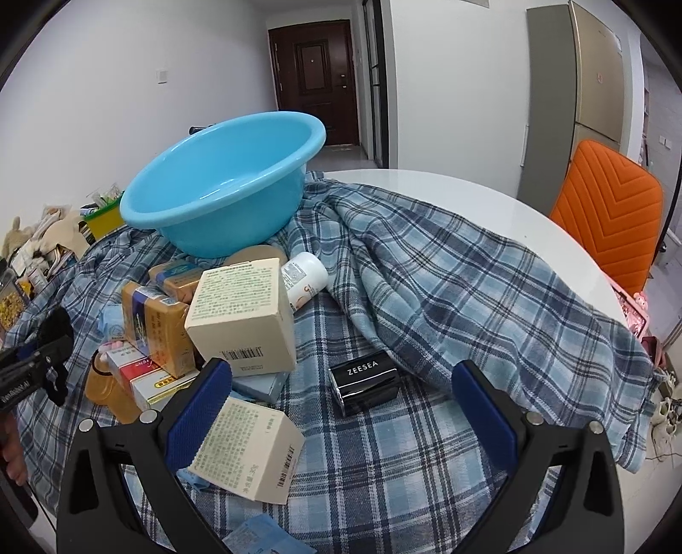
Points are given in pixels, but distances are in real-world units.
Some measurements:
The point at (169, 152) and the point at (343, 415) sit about 0.471 meters from each other.
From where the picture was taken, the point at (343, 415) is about 0.160 meters away.
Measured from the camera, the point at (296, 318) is 0.232 meters away.
